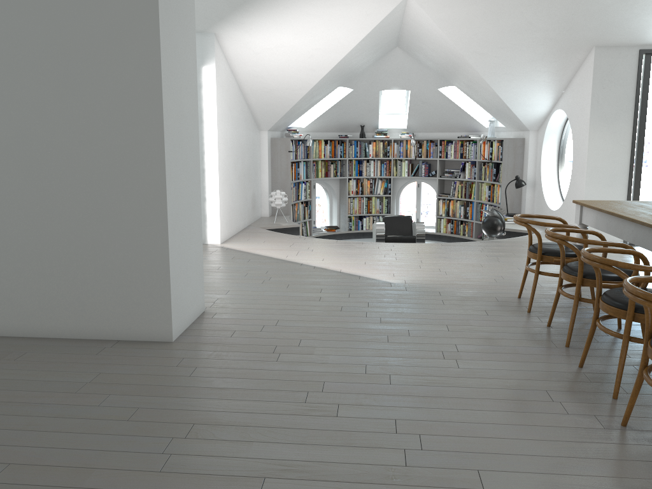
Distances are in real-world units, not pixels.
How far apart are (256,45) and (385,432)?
5655 mm

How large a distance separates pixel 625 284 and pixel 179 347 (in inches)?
102

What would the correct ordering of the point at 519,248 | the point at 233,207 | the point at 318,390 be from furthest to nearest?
the point at 233,207 > the point at 519,248 > the point at 318,390

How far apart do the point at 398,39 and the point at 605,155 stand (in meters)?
3.52

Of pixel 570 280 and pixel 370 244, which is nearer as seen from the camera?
pixel 570 280

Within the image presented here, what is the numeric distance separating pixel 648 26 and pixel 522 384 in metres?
5.27

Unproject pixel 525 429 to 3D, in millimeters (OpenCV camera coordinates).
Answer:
(926, 936, 2617)

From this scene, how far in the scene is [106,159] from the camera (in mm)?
3595

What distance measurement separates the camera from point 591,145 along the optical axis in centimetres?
701

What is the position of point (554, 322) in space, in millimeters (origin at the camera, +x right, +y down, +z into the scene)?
(1684, 698, 4152)

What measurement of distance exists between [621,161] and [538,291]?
3021 mm

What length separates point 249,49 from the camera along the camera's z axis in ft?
23.6

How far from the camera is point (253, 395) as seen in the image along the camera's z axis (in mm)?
2959

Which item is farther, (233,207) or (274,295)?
(233,207)

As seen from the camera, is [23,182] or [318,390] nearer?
[318,390]

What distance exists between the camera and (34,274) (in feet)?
12.3

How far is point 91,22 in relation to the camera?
11.4 ft

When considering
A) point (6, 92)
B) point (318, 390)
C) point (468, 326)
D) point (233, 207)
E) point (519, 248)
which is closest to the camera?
point (318, 390)

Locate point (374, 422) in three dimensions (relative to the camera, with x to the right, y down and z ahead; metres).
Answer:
(0.23, 0.93, 2.68)

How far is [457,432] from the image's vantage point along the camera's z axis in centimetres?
259

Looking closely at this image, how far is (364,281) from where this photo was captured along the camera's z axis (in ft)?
17.5

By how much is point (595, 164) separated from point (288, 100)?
4.33 m

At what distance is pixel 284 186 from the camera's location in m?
9.99
